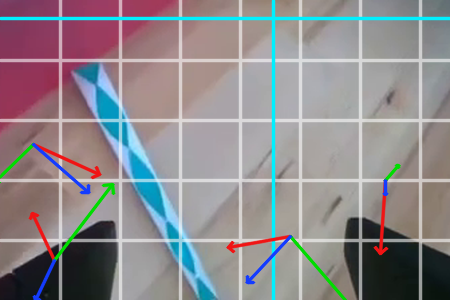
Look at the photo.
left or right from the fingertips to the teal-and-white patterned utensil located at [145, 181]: Left
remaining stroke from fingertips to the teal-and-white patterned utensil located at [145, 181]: 6.4 cm
